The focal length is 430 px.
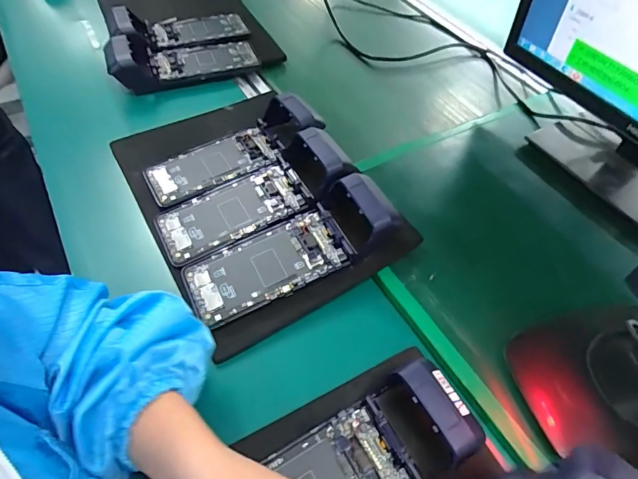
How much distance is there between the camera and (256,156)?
53.1 centimetres

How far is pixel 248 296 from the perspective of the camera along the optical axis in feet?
1.382

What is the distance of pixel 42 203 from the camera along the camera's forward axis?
0.926 m

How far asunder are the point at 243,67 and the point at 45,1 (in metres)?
0.450

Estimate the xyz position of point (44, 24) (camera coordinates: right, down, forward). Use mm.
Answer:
(-513, -402, 799)

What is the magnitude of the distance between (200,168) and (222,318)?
20.5cm

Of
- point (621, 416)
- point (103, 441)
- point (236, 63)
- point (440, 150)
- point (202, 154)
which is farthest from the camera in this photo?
point (236, 63)

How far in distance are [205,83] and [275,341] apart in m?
0.429

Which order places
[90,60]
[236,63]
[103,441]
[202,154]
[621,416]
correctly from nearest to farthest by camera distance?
[103,441]
[621,416]
[202,154]
[236,63]
[90,60]

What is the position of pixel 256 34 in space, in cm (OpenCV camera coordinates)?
(-10.6, -34.8, 72.7)

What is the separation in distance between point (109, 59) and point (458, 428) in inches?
24.18

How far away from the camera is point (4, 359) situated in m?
0.247

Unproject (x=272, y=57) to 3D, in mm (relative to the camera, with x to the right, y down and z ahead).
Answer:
(-76, -298, 699)

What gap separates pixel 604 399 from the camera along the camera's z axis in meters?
0.369

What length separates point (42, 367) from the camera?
0.277m

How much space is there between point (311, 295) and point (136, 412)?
0.647ft

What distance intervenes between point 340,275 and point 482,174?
261mm

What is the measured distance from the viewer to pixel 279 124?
58.4 centimetres

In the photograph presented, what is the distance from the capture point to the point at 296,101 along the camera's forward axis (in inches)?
21.12

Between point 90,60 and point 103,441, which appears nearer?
point 103,441

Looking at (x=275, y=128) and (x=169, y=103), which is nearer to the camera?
(x=275, y=128)

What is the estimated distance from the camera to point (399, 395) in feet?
1.249

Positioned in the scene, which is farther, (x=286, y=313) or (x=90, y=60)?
(x=90, y=60)
